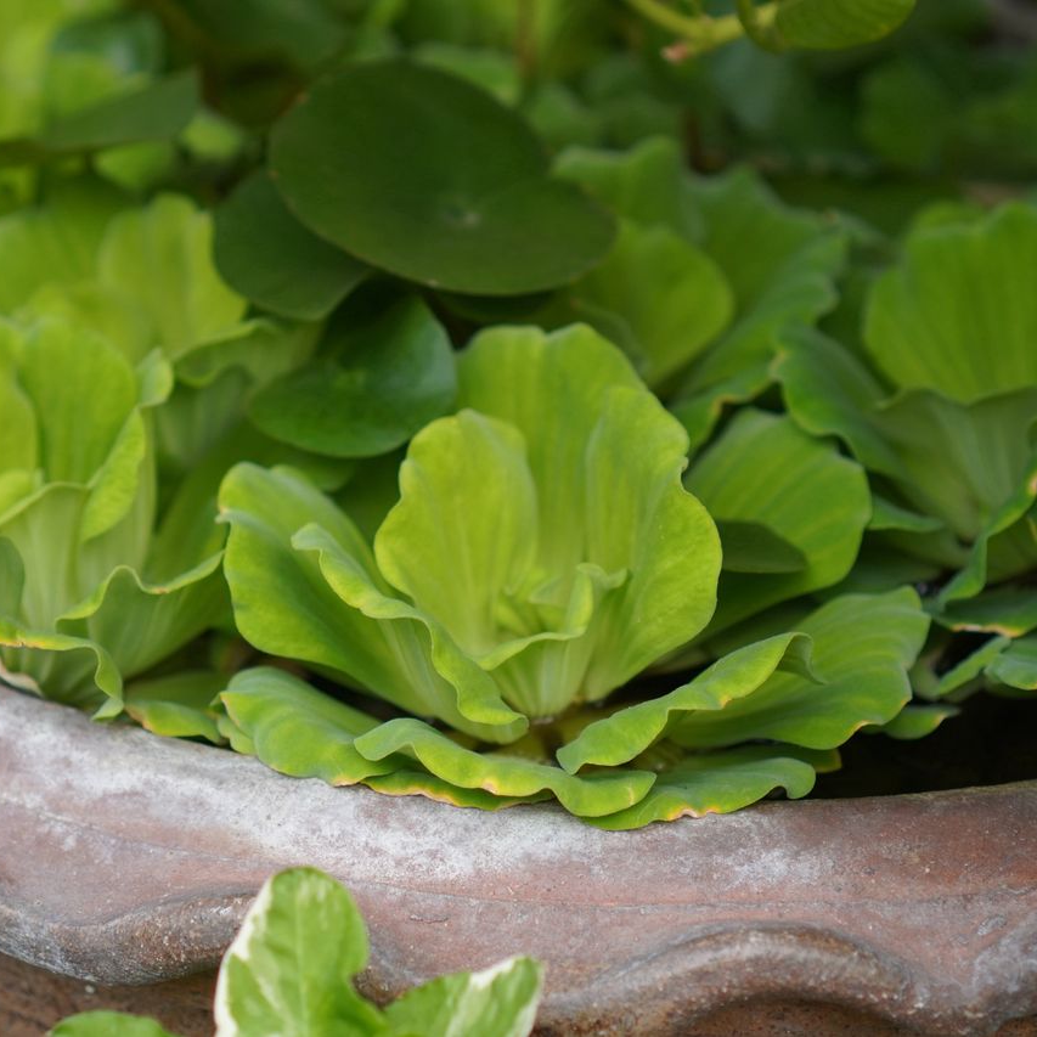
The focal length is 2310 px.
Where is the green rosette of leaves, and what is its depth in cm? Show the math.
Location: (537, 612)
Edge pixels: (226, 556), (905, 681)
Apparent size = sqrt((905 - 226)**2 + (681 - 556)**2) = 690 px
True size ~ 13.9 cm
Distance from the camera = focal length * true size / apparent size = 2310 * 13.9 / 690 = 46.5 cm
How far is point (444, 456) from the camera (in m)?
0.466
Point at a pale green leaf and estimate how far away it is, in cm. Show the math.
Location: (503, 768)
Edge pixels: (360, 737), (637, 799)
Apparent size = sqrt((637 - 360)**2 + (799 - 737)**2) = 284 px
True size ~ 5.3 cm
Distance from the camera = focal length * true size / apparent size = 2310 * 5.3 / 284 = 43.1 cm
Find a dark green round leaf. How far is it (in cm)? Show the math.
Location: (432, 182)
Edge pixels: (282, 117), (603, 254)
Apparent size = sqrt((603 - 282)**2 + (254 - 117)**2) = 349 px
True size ~ 8.3 cm
Distance from the camera = focal length * true size / apparent size = 2310 * 8.3 / 349 = 54.9 cm
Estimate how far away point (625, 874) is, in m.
0.425
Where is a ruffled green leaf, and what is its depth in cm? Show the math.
Location: (342, 604)
Edge pixels: (220, 499), (513, 738)
Apparent size = sqrt((513 - 220)**2 + (738 - 499)**2) = 378 px
True size ~ 7.6 cm
Distance from the camera = focal length * true size / apparent size = 2310 * 7.6 / 378 = 46.4 cm
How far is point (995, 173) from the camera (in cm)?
73.4
